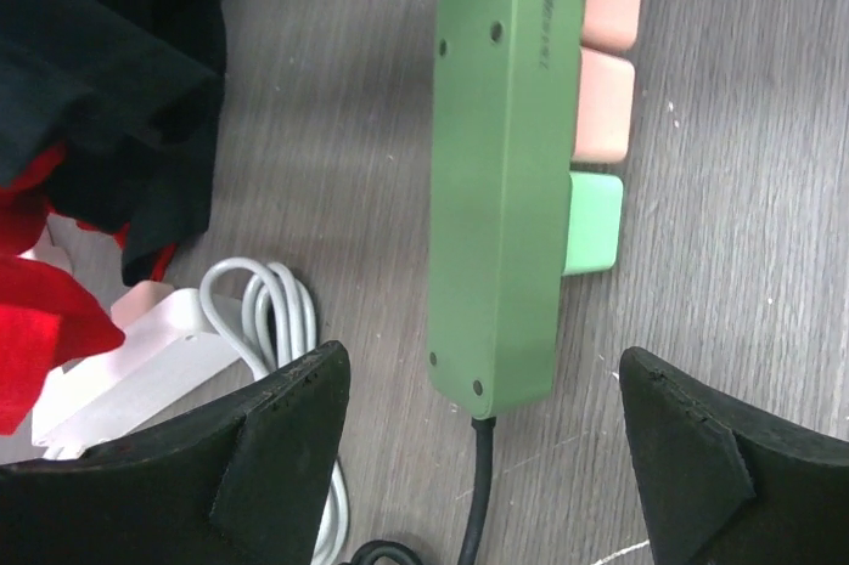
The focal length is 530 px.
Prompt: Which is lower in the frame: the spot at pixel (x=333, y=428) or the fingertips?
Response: the spot at pixel (x=333, y=428)

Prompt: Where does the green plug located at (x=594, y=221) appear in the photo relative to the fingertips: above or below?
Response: above

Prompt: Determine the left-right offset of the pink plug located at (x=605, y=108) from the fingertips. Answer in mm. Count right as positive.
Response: 45

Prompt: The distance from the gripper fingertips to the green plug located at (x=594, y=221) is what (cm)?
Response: 8.6

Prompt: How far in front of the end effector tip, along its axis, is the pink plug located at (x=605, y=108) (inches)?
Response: 3.8

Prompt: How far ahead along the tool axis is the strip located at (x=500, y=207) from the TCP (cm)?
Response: 4.2

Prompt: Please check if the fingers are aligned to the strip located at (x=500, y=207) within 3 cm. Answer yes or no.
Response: yes

